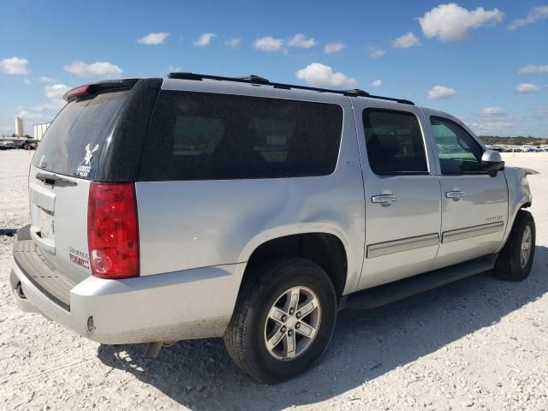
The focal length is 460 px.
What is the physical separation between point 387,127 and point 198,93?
179 cm

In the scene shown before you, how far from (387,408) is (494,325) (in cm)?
179

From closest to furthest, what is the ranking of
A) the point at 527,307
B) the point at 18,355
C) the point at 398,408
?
1. the point at 398,408
2. the point at 18,355
3. the point at 527,307

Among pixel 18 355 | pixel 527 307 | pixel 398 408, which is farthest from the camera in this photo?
pixel 527 307

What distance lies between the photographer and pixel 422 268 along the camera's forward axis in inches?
160

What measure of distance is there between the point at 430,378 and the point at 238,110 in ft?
7.23

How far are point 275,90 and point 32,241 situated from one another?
204 centimetres

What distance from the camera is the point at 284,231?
288cm

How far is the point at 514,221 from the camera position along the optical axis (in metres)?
5.18

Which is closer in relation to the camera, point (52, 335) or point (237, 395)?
point (237, 395)

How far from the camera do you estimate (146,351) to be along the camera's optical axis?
8.93 feet

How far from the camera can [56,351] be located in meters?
3.38

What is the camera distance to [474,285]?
17.0 feet

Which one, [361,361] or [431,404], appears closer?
[431,404]

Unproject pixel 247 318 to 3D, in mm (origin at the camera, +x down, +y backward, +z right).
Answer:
(685, -2773, -158)

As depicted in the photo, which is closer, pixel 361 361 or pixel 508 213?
pixel 361 361

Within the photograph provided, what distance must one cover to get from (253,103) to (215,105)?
29 cm

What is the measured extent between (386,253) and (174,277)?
1.79m

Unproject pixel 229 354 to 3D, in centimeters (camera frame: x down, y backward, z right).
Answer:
(100, -311, -30)

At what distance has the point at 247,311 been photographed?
2779 millimetres

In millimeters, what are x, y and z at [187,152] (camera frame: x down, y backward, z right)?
(-293, -2559, -484)

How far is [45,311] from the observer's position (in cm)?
269

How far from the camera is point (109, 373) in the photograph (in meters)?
3.11
